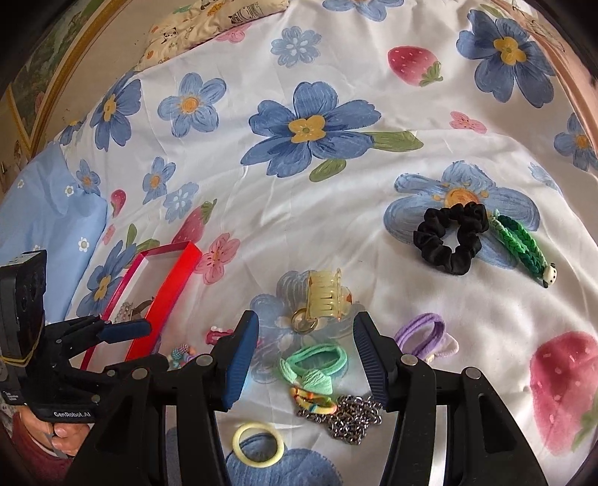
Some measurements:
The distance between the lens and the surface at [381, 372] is 0.072 metres.
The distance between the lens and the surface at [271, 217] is 0.283 metres.
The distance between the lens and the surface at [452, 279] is 0.150 metres.
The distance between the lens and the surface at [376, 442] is 0.105 metres.
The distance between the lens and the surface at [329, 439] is 0.116 metres.
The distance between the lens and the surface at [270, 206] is 0.299 metres.
